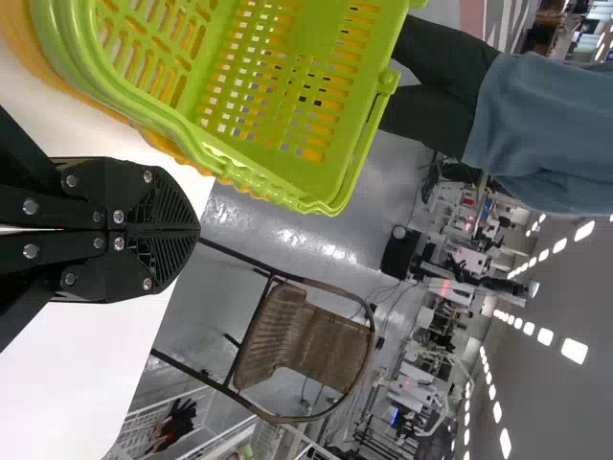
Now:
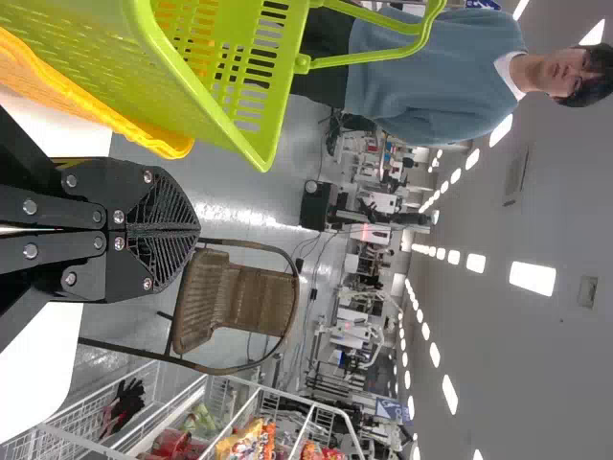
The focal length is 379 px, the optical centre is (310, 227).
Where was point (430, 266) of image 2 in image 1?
[514, 340]
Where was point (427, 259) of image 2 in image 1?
[512, 331]
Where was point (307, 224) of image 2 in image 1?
[388, 270]
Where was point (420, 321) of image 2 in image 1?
[492, 398]
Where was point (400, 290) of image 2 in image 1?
[473, 357]
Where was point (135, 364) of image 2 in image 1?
[193, 383]
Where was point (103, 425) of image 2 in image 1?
[151, 440]
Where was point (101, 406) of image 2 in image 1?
[153, 421]
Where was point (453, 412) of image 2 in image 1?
out of view
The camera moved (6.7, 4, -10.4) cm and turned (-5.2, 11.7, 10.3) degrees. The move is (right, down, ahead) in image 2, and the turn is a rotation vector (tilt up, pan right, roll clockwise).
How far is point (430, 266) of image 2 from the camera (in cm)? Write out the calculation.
In image 1: (514, 340)
Lens distortion: small
Without the rotation = (514, 340) rotated by (5.2, -11.7, -10.3) degrees = (432, 268)
Shift in x = 432 − 430 = 2 px, too small to triangulate
Estimated depth ≈ 904.8 cm
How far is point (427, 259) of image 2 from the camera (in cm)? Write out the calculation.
In image 1: (512, 331)
Lens distortion: small
Without the rotation = (512, 331) rotated by (5.2, -11.7, -10.3) degrees = (430, 261)
Shift in x = 430 − 427 = 3 px, too small to triangulate
Estimated depth ≈ 880.6 cm
